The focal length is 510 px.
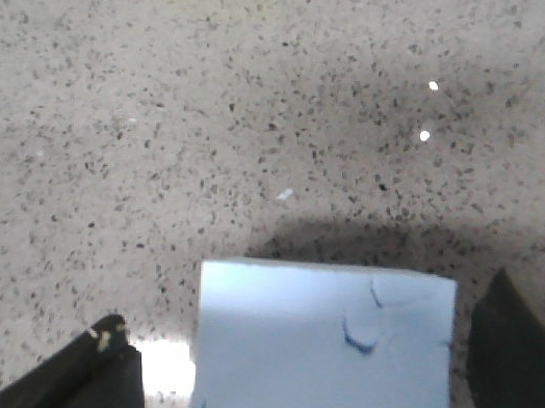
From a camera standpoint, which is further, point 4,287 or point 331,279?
point 4,287

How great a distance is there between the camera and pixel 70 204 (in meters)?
0.19

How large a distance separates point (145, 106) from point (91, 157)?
27mm

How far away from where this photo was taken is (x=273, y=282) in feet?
0.39

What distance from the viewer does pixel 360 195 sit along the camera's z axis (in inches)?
6.99

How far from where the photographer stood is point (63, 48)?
0.19 m

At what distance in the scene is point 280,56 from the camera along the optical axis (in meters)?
0.18

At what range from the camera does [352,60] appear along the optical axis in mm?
182

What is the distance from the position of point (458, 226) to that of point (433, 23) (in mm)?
72

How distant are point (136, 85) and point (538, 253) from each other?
0.500 feet

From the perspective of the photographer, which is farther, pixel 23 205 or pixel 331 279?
pixel 23 205

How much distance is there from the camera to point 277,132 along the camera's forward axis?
183mm

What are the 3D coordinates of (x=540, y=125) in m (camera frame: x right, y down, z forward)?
(0.092, -0.027, 0.174)

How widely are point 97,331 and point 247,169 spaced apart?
0.299ft

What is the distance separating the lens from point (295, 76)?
184 millimetres

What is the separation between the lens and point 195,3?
0.19 m

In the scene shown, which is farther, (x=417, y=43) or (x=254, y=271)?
(x=417, y=43)

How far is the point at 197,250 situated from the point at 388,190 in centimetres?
7.0

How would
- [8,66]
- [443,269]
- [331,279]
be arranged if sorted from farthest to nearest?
1. [8,66]
2. [443,269]
3. [331,279]

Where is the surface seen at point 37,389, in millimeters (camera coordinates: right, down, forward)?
(-37, 30, 84)

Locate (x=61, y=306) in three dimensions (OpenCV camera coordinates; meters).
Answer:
(-0.074, 0.036, 0.185)

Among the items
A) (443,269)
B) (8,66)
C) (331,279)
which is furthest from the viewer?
(8,66)
